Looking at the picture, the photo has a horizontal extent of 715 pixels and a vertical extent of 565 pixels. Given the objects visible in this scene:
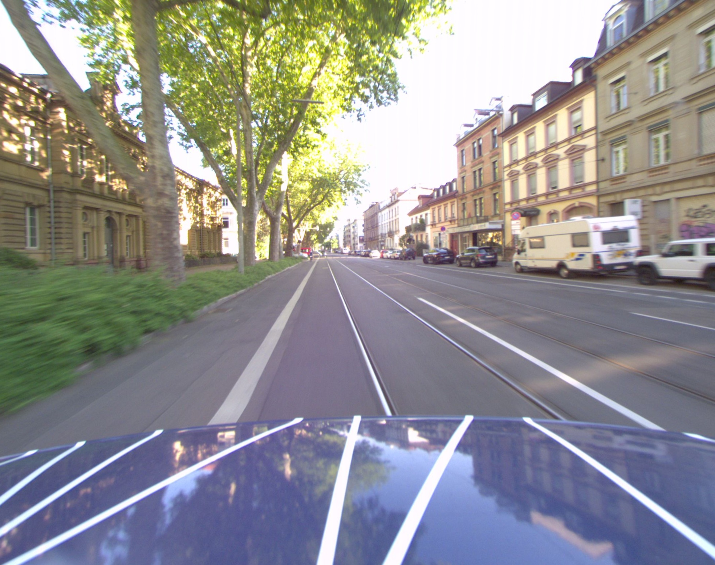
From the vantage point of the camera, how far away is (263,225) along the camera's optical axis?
68801mm

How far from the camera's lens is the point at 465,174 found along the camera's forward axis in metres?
39.4

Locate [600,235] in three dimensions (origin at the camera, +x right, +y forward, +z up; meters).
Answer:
(10.44, 14.01, 2.06)

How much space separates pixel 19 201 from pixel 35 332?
17.4m

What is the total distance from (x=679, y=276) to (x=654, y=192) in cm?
892

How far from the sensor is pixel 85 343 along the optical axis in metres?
4.75

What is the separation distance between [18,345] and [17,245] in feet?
57.1

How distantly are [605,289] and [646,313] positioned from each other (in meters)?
5.41

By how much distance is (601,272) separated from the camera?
14062mm

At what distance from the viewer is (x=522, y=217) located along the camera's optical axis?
92.7 ft

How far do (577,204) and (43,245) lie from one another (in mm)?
32888

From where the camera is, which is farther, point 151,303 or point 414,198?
point 414,198

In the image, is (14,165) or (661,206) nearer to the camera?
(14,165)

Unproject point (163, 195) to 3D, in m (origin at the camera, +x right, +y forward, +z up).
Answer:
(-4.97, 8.31, 2.24)

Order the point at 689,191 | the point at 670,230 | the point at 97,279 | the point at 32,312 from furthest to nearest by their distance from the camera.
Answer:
the point at 670,230 > the point at 689,191 > the point at 97,279 > the point at 32,312

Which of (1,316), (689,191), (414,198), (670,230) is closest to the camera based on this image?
(1,316)

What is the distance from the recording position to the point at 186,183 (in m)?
35.8

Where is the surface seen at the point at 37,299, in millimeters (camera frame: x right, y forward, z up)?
(-4907, 5136, -239)

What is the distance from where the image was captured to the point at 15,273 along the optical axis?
1258cm

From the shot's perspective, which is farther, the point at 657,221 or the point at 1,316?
the point at 657,221

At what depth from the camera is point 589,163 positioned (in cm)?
2142

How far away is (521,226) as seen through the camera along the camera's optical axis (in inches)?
947

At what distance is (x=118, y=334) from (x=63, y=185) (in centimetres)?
1902
